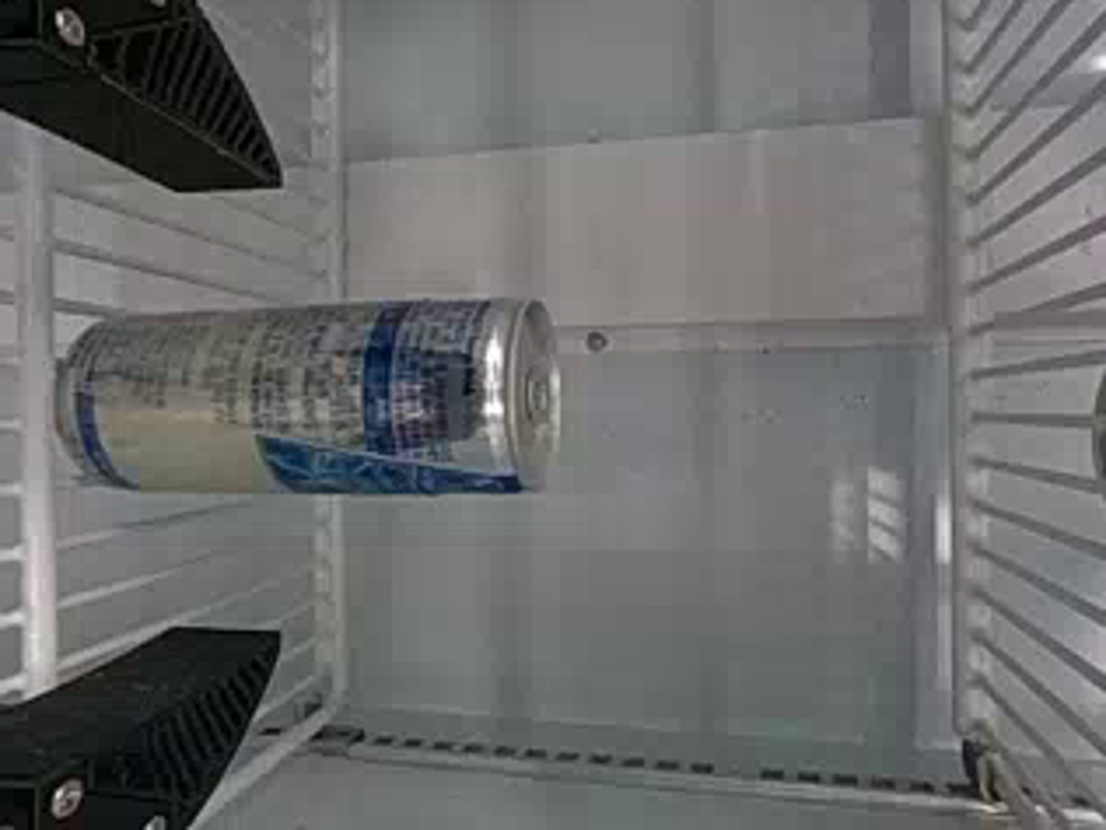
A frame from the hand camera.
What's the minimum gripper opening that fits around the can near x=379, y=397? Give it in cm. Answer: 4.8 cm
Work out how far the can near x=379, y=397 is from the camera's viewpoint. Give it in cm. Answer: 18.4 cm
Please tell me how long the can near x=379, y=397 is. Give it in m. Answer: 0.137 m
